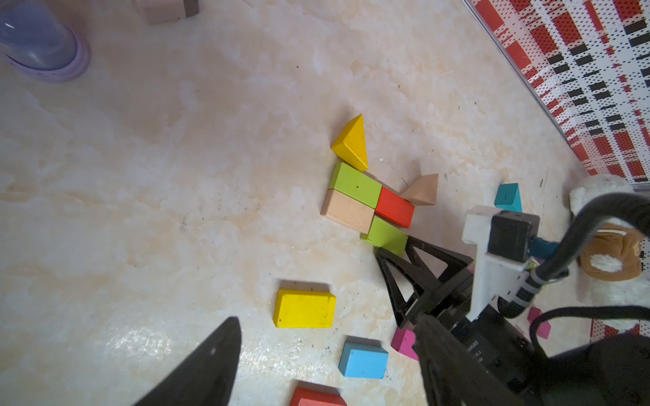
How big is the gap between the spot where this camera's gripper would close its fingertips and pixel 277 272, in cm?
14.6

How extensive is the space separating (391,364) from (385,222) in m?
0.175

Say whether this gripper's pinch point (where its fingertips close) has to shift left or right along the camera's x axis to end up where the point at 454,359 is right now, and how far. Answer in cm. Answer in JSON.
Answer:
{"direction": "right", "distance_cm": 3.9}

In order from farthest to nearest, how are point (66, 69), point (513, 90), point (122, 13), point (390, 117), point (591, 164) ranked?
point (591, 164) > point (513, 90) > point (390, 117) > point (122, 13) > point (66, 69)

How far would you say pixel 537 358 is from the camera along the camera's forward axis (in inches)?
7.55

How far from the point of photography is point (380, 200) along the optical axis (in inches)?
10.80

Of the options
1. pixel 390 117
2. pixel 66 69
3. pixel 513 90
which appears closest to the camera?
pixel 66 69

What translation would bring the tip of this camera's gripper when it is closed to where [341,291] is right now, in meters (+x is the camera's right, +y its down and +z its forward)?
(0.015, 0.048, 0.169)

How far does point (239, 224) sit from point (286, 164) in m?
0.073

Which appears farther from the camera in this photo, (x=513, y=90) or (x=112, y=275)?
(x=513, y=90)

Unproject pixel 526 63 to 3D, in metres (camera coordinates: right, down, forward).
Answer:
(0.432, -0.280, 0.498)

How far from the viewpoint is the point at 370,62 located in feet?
0.953

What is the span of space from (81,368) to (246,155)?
0.628 feet

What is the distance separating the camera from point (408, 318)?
22.4cm

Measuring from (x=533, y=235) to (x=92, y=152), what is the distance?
1.089 feet

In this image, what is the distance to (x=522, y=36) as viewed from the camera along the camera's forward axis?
1.499 ft

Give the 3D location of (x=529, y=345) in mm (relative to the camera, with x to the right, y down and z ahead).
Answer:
(177, 120, 202)

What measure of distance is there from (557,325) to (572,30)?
22.29 inches

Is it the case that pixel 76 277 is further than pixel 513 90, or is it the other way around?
pixel 513 90

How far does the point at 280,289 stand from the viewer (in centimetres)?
23.2

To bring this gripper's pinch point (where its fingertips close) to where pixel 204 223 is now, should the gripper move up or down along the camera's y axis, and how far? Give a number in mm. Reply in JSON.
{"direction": "up", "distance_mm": 31}

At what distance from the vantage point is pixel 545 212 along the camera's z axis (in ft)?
1.639

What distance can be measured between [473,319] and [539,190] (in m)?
0.450

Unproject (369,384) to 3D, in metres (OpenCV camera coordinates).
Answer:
(0.050, 0.210, 0.278)

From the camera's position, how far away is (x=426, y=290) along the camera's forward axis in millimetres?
216

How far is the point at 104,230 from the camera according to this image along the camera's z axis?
17.2 centimetres

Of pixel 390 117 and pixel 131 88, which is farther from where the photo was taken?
pixel 390 117
